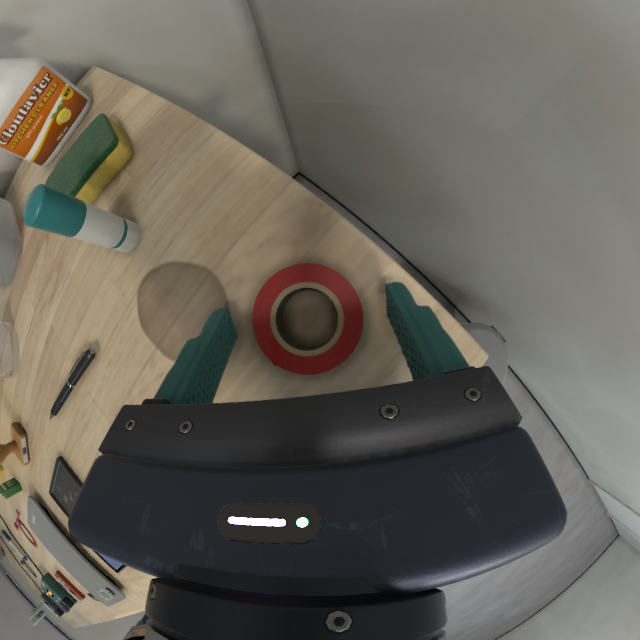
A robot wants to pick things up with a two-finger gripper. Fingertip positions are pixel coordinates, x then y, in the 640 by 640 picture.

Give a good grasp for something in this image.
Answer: [[65, 373], [78, 400]]

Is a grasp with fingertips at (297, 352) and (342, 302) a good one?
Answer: No

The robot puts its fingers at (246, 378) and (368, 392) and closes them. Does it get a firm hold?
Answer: No

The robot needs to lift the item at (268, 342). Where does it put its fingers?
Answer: [[296, 250], [322, 387]]

